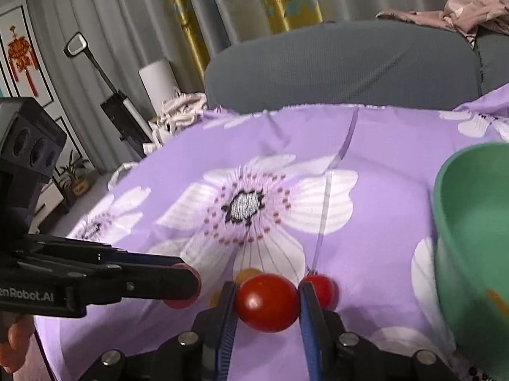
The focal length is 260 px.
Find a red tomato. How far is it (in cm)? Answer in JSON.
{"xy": [268, 300], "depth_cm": 10.4}
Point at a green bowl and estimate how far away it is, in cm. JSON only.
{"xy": [491, 191], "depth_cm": 17.5}
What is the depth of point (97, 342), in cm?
18.9
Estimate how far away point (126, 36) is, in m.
1.06
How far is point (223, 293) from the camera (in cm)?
10.8
